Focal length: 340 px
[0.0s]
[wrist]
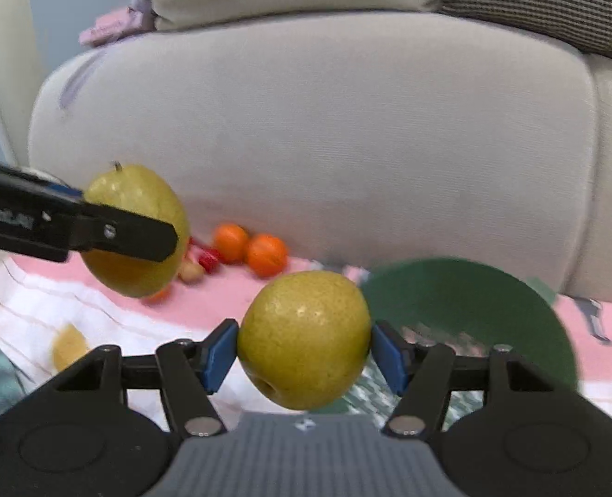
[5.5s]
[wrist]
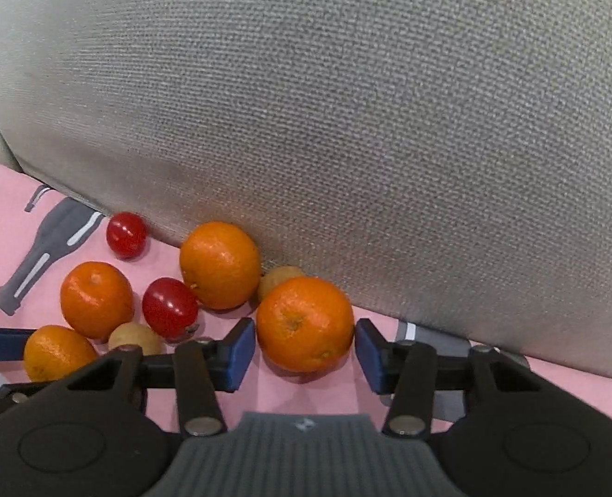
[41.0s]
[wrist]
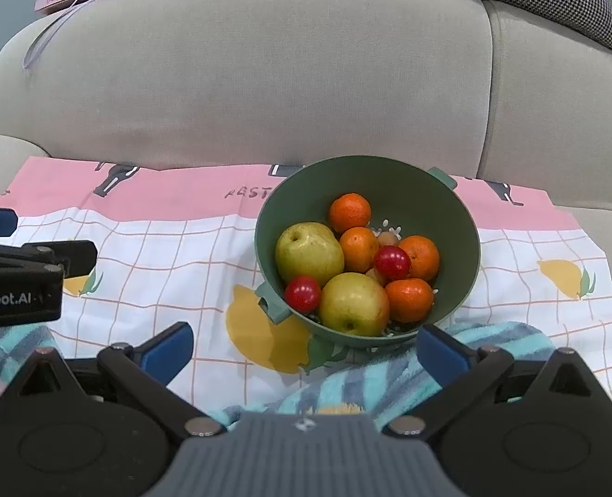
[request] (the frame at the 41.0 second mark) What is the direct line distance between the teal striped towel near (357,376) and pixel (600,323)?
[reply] 0.288 meters.
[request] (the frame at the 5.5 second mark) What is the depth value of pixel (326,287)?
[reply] 0.134 meters.
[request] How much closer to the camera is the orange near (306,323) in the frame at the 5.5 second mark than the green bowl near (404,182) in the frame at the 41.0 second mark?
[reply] 0.208 meters.
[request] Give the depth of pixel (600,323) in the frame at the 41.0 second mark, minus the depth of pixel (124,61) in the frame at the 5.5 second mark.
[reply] 0.127 meters.
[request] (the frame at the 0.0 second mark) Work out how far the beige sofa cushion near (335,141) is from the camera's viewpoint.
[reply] 0.364 meters.
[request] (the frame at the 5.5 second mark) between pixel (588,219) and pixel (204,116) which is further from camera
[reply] Pixel (204,116).
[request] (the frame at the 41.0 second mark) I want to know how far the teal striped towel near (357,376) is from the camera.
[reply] 0.178 meters.
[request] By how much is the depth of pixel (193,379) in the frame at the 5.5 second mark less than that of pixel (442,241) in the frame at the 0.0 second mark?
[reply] 0.287 meters.
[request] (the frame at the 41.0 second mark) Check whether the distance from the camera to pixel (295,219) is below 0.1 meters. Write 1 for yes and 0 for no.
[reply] 0
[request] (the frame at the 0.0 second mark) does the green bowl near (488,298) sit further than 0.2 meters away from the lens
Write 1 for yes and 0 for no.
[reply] 1
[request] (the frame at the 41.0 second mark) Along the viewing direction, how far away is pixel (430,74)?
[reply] 0.389 meters.
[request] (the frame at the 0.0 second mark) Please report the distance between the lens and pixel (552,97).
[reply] 0.273 meters.
